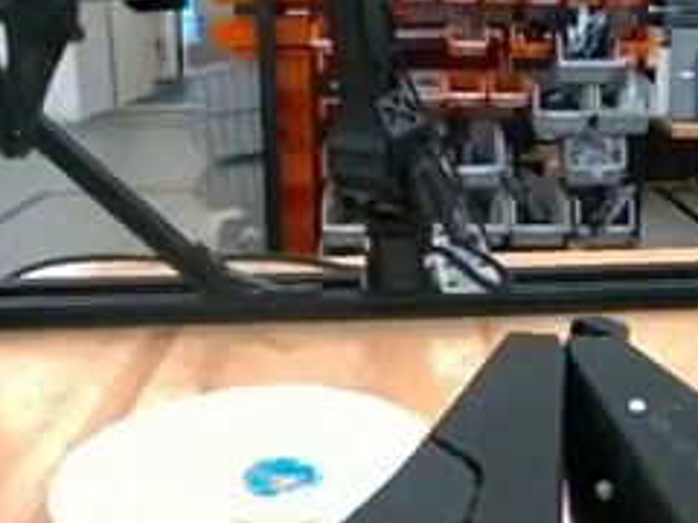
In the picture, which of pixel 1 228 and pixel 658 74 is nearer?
pixel 658 74

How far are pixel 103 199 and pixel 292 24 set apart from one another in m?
1.944

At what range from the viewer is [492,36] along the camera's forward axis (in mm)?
2255

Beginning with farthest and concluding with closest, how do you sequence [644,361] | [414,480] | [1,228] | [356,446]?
1. [1,228]
2. [356,446]
3. [644,361]
4. [414,480]

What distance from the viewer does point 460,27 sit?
7.422ft

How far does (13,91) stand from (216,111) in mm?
2384

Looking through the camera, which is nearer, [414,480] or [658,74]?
[414,480]

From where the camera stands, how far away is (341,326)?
30.06 inches

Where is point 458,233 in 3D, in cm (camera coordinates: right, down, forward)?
(9.2, -2.3, 77.4)

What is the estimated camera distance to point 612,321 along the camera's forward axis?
0.751 meters

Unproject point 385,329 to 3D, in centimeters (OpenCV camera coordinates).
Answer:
(3.1, 5.3, 75.2)

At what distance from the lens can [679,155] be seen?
8.527 ft

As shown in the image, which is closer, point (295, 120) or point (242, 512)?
point (242, 512)

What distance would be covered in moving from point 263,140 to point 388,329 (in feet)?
6.442

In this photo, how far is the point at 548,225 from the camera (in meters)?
2.366

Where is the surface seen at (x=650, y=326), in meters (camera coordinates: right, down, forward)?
(0.241, 0.052, 0.732)

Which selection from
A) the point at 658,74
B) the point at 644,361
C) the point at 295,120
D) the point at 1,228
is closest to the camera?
the point at 644,361

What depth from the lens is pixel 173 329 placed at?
30.47 inches

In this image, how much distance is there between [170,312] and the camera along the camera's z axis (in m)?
0.794

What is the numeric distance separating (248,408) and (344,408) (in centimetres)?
5.7

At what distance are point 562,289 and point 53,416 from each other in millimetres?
408

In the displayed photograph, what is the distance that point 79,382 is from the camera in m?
0.686

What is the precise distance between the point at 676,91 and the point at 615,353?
235.6 cm
